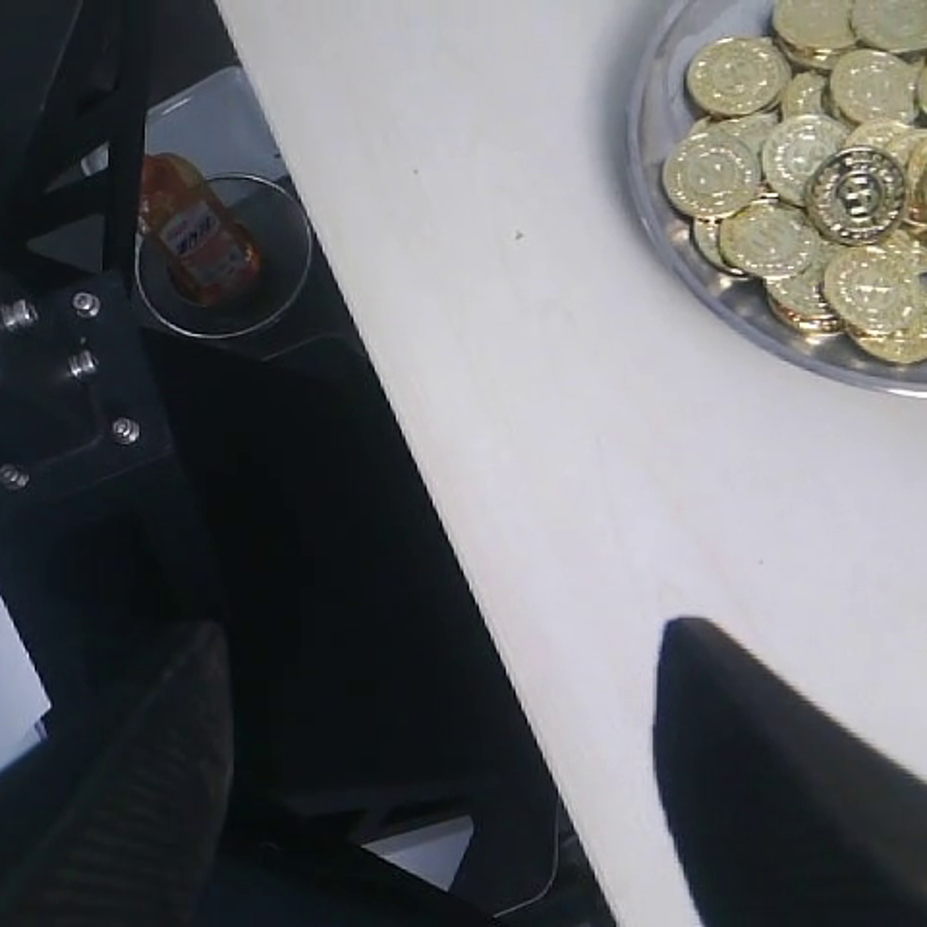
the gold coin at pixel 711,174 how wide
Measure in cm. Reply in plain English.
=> The span of the gold coin at pixel 711,174 from edge to edge is 3.4cm.
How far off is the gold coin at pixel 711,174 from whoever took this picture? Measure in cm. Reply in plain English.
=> The z-distance from the camera to the gold coin at pixel 711,174 is 35.1cm.
